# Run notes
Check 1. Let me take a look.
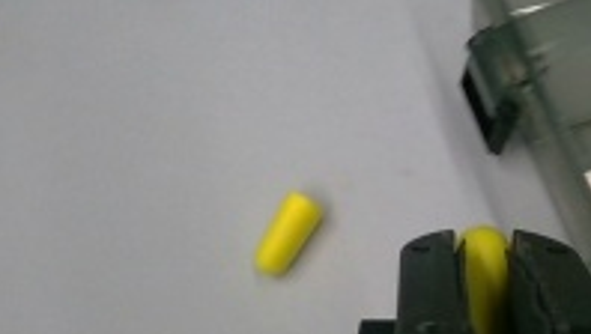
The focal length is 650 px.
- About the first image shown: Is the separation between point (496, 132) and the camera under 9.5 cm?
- no
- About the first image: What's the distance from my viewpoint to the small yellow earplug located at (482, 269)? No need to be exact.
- Judging by eye, the small yellow earplug located at (482, 269) is 9 cm from the camera.
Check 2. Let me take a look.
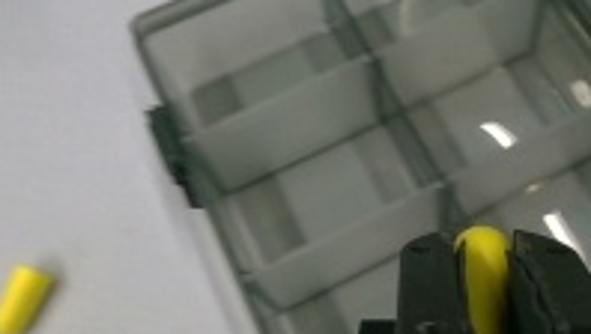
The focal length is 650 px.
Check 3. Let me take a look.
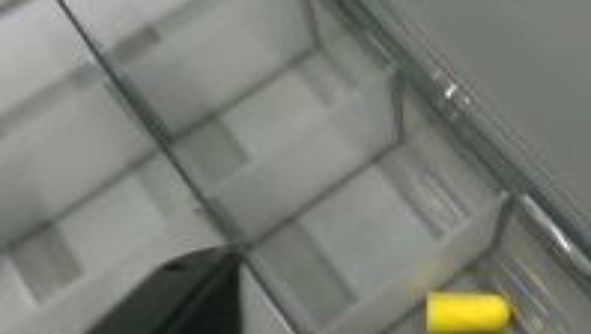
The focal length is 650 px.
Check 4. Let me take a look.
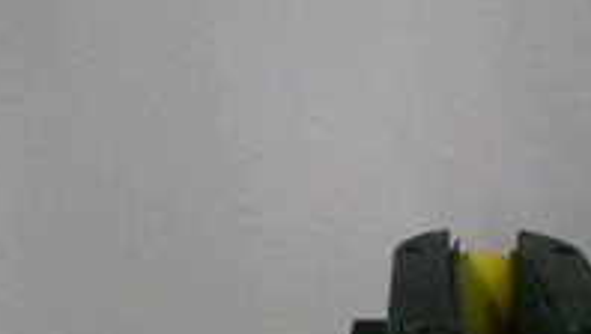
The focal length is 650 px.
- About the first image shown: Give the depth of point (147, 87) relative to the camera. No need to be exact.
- Point (147, 87) appears at a camera distance of 24 cm.
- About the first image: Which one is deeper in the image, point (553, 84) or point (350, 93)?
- Of point (350, 93) and point (553, 84), the more distant from the viewpoint is point (350, 93).
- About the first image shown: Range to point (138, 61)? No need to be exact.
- Measured from the camera, point (138, 61) is 25 cm away.
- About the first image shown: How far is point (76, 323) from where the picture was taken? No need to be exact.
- The range from the camera to point (76, 323) is 21 cm.
